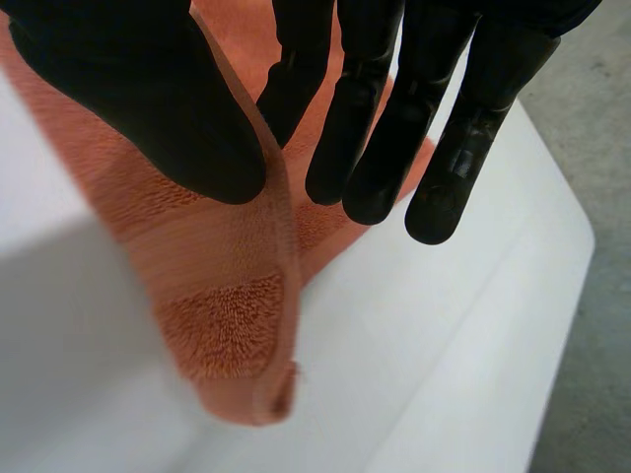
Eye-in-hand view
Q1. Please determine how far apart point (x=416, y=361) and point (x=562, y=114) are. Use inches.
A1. approx. 20.7 in

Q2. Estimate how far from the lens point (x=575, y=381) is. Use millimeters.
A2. approx. 771 mm

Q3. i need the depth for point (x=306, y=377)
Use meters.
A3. approx. 0.217 m

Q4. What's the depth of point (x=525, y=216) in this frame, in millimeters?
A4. approx. 481 mm

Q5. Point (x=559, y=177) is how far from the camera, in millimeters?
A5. approx. 610 mm

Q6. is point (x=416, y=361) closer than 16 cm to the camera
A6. no

